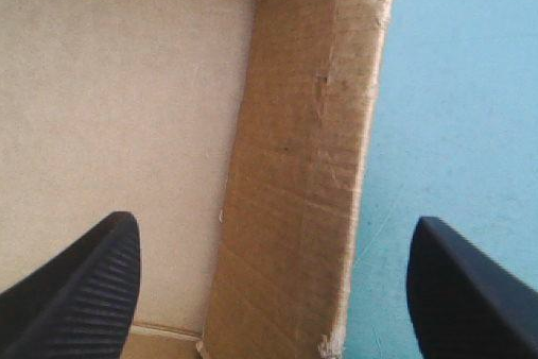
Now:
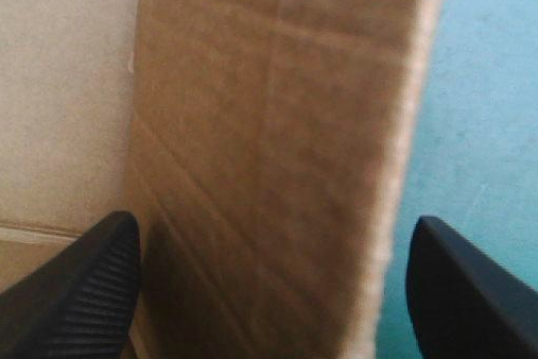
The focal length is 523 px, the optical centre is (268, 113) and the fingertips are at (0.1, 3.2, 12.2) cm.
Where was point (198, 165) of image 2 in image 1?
[266, 267]
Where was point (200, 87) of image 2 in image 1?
[267, 228]
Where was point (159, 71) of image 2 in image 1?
[242, 220]
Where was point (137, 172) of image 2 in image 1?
[224, 280]
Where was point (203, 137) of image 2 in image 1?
[269, 253]
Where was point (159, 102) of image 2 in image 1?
[241, 237]
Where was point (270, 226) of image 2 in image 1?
[303, 287]
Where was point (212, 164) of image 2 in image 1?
[274, 265]
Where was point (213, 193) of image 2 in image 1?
[275, 280]
